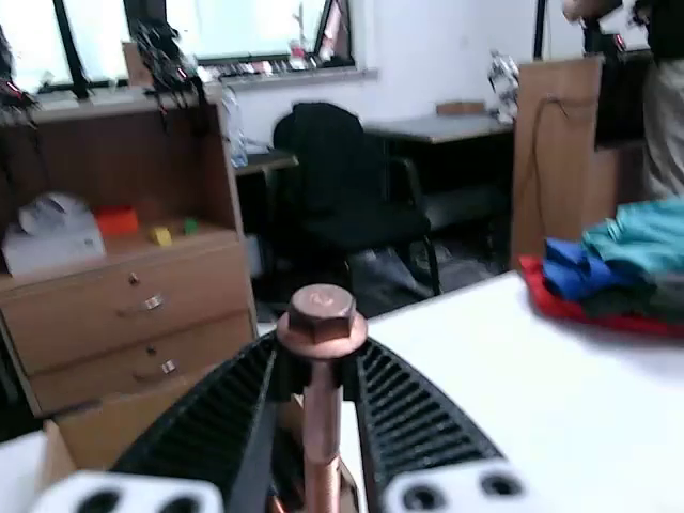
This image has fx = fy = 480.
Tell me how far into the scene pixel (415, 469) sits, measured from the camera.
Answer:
0.083 m
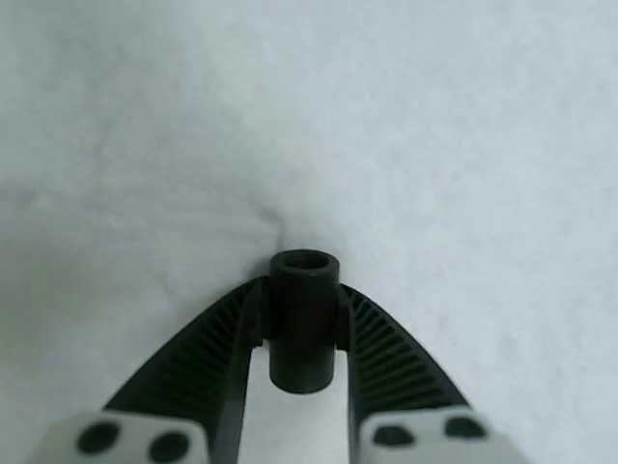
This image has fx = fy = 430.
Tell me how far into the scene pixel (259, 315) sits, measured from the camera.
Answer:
0.122 m
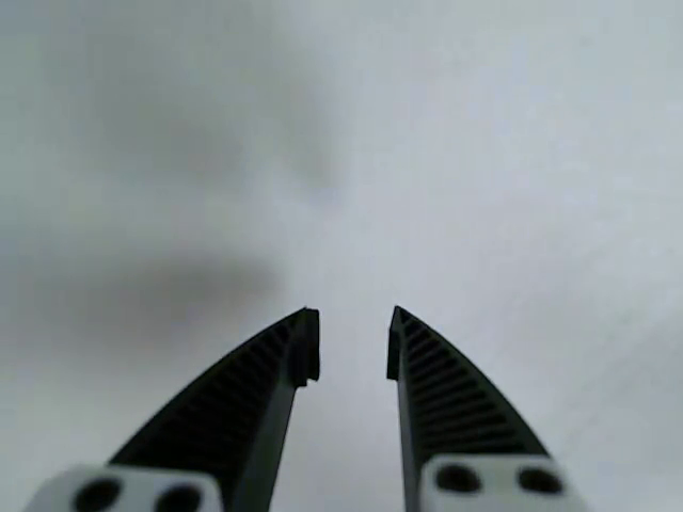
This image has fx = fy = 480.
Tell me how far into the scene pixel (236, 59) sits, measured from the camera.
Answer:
0.146 m
